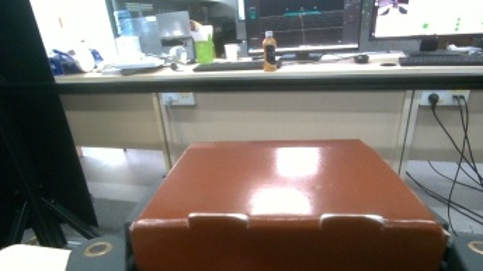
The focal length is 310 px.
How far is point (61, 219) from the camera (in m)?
1.392
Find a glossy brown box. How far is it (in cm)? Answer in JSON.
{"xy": [288, 239], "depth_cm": 6.7}
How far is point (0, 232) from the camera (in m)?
1.237
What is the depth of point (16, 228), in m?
1.277
